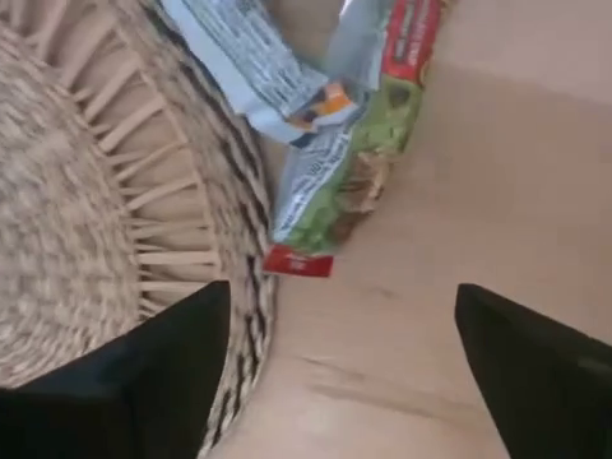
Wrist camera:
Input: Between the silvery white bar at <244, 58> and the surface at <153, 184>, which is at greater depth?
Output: the surface at <153, 184>
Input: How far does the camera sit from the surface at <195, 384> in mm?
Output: 79 millimetres
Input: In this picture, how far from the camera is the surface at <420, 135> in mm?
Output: 151 millimetres
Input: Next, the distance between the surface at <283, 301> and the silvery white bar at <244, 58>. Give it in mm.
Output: 103 millimetres
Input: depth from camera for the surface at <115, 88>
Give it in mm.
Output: 163 millimetres
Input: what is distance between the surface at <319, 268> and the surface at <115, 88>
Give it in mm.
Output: 108 millimetres
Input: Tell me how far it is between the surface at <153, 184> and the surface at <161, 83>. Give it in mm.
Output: 41 millimetres
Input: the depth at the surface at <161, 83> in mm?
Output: 156 millimetres
